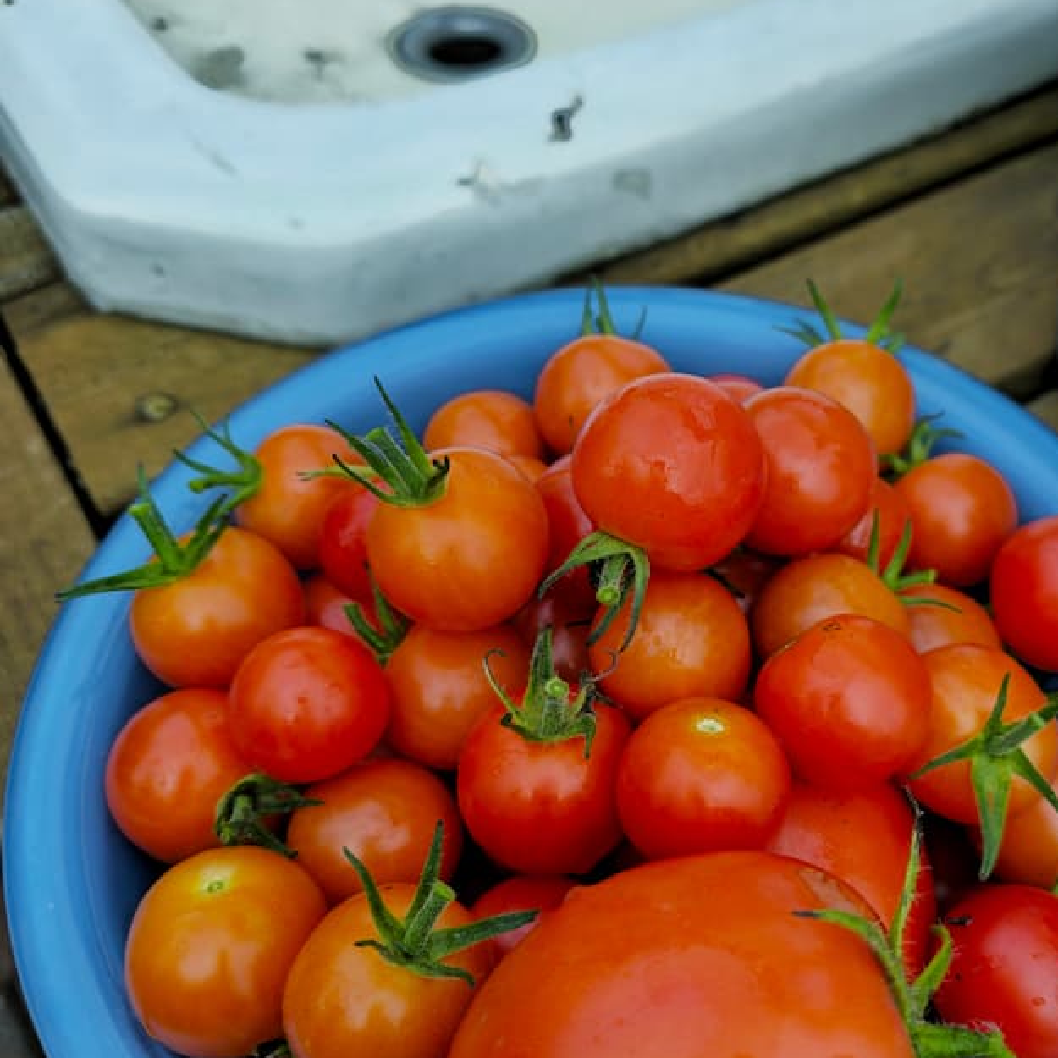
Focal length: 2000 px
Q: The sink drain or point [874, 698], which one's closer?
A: point [874, 698]
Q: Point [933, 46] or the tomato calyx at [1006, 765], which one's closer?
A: tomato calyx at [1006, 765]
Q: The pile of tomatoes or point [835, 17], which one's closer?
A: pile of tomatoes
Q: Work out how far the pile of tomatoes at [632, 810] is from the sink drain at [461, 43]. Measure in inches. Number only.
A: 16.0
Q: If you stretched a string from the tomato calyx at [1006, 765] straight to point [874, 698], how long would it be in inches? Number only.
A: 1.2
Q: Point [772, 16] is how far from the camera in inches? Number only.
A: 21.4
